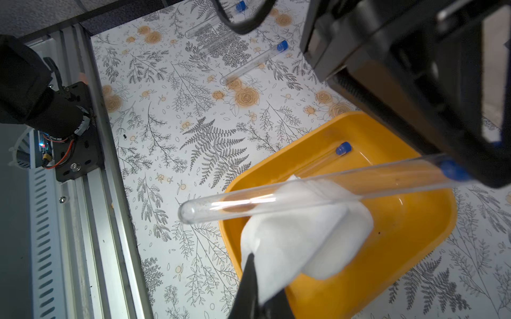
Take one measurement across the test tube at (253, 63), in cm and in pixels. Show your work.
True span ≈ 16.2 cm
Opposite edges: (220, 83), (287, 43)
Apparent span = √((287 − 220)² + (83 − 43)²) = 78 px
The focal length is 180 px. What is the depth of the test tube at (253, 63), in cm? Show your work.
Depth = focal length × true span ÷ apparent span = 180 × 16.2 ÷ 78 = 37.4 cm
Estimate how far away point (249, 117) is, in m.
0.322
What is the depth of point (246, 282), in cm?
7.3
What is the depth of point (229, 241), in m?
0.190
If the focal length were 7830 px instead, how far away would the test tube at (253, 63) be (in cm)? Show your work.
Depth = focal length × true span ÷ apparent span = 7830 × 16.2 ÷ 78 = 1626.2 cm
